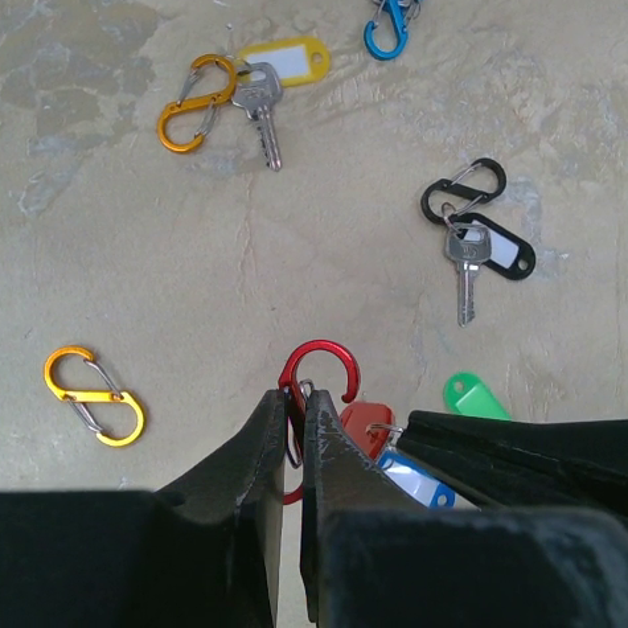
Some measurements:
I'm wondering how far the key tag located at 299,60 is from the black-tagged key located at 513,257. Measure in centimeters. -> 15
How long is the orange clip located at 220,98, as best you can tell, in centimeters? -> 5
